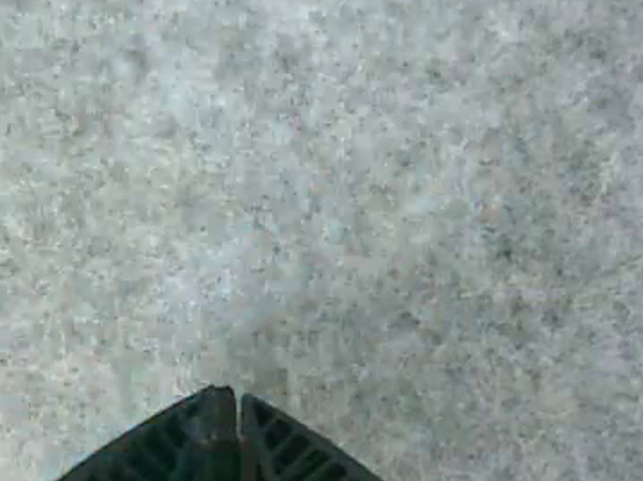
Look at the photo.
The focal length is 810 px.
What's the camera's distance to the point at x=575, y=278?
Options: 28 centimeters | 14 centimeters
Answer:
14 centimeters
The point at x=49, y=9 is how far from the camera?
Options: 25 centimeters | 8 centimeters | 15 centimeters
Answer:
15 centimeters
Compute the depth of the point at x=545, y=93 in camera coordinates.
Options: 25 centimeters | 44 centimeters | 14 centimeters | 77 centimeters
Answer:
14 centimeters
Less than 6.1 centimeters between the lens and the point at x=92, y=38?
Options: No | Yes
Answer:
No
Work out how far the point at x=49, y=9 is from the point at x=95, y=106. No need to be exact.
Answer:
2 centimeters
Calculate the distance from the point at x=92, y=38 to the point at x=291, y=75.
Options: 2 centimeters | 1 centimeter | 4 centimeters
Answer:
4 centimeters
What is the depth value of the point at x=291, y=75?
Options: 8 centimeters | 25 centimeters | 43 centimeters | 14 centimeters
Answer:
14 centimeters
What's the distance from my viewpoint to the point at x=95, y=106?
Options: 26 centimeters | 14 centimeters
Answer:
14 centimeters
